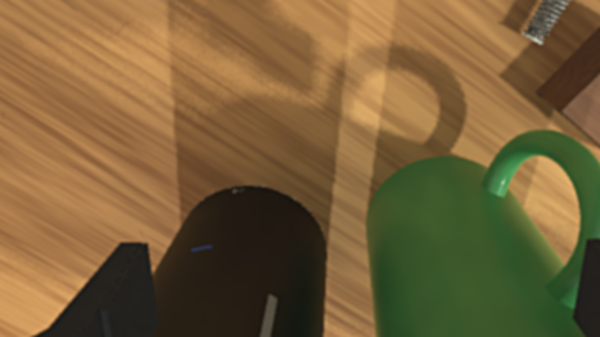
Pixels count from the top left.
**Move the jaws to point at the mug: how far each way? Answer in inches.**
Right by 1.4 in, then down by 0.5 in

**hmm, the can... left of my hand or right?**
Left

**Can you see if point column 244, row 55 is left of the fingertips?**
Yes

